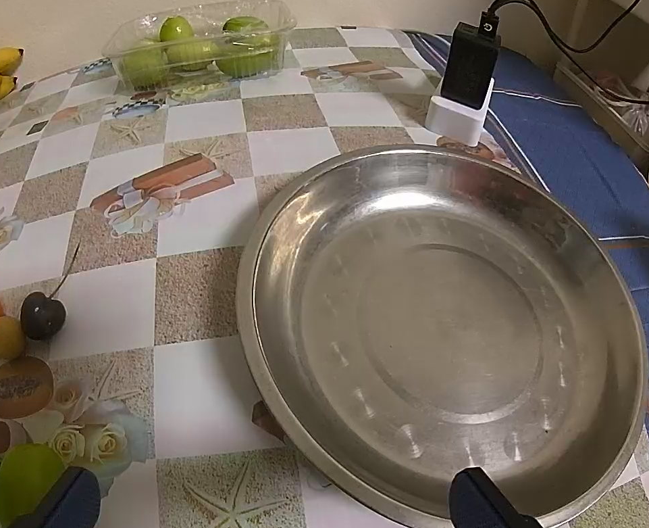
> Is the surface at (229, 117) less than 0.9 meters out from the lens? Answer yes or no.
Yes.
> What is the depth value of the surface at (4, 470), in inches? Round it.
5 inches.
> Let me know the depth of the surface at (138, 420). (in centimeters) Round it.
18 centimeters.
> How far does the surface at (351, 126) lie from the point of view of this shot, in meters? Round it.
0.34 meters.
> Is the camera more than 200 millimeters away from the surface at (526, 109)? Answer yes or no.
Yes.
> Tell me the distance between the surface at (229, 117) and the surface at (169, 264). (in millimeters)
167 millimeters.
